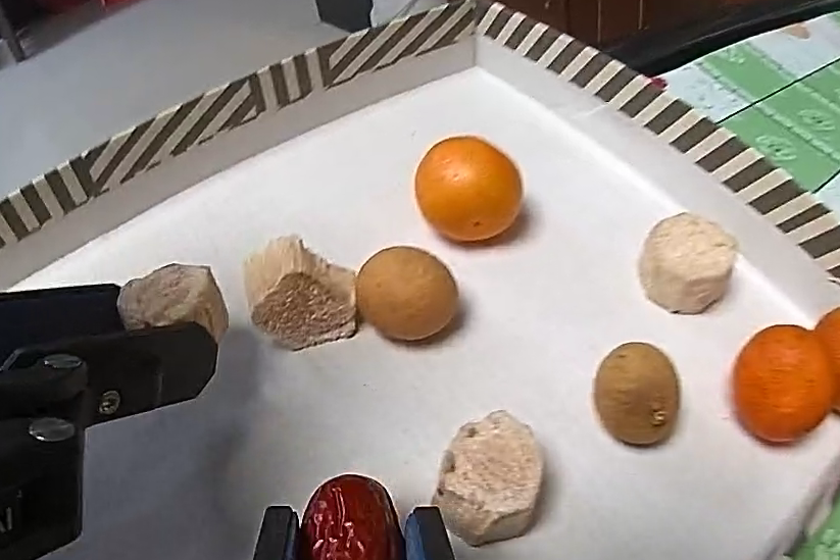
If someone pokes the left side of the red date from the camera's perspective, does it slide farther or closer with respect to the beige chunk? closer
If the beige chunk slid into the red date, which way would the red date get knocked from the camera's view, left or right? left
